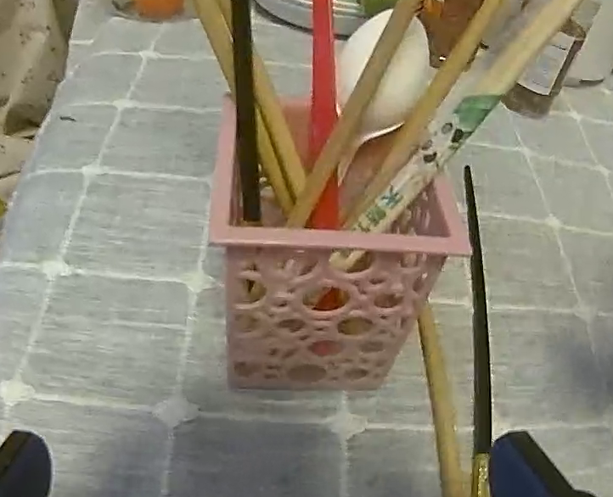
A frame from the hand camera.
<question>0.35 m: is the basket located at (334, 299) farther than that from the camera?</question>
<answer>no</answer>
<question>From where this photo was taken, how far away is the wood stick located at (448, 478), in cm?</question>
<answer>19.9 cm</answer>
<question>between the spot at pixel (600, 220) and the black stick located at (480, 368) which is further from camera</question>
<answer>the spot at pixel (600, 220)</answer>
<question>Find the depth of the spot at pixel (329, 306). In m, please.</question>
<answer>0.177 m</answer>
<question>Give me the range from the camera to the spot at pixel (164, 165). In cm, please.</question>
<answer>29.8 cm</answer>
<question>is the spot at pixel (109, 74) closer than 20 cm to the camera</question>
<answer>no</answer>
